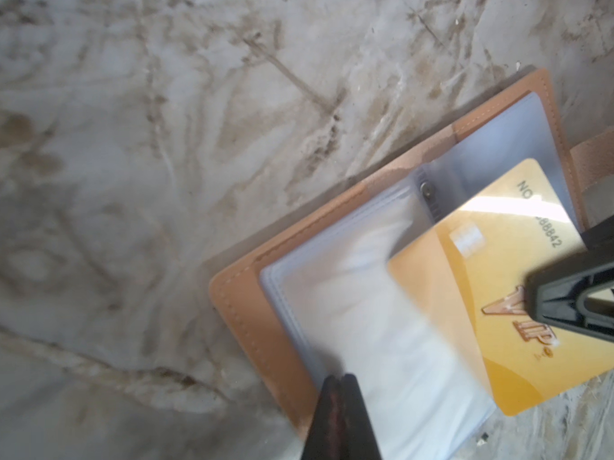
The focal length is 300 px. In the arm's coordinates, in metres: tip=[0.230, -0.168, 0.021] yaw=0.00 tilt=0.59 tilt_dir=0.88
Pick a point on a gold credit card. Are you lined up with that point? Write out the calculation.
Gold credit card: at (511, 266)
Going straight down, the gripper lands at: (328, 376)
Error right in the image: about 0.057 m
Error up in the image: about 0.035 m
Image right, in the arm's axes = (cos(yaw), sin(yaw)) = (cos(0.00), sin(0.00)) = (1.000, 0.000)
Image up, in the arm's axes = (-sin(yaw), cos(yaw)) = (0.000, 1.000)
Move = error right * image right + error up * image up = 0.057 * (1.000, 0.000) + 0.035 * (0.000, 1.000) = (0.057, 0.035) m
Goal = tip + move = (0.230, -0.168) + (0.057, 0.035) = (0.287, -0.133) m
Length of the move = sqrt(0.057^2 + 0.035^2) = 0.067 m
Lined up (within 0.02 m)? 0.067 >= 0.02, so no
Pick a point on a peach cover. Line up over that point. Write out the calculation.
Peach cover: at (240, 313)
Going straight down, the gripper lands at: (328, 376)
Error right in the image: about -0.029 m
Error up in the image: about 0.024 m
Image right, in the arm's axes = (cos(yaw), sin(yaw)) = (cos(0.00), sin(0.00)) = (1.000, 0.000)
Image up, in the arm's axes = (-sin(yaw), cos(yaw)) = (0.000, 1.000)
Move = error right * image right + error up * image up = -0.029 * (1.000, 0.000) + 0.024 * (0.000, 1.000) = (-0.029, 0.024) m
Goal = tip + move = (0.230, -0.168) + (-0.029, 0.024) = (0.201, -0.144) m
Length of the move = sqrt((-0.029)^2 + 0.024^2) = 0.038 m
Already lined up (within 0.02 m)? 0.038 >= 0.02, so no
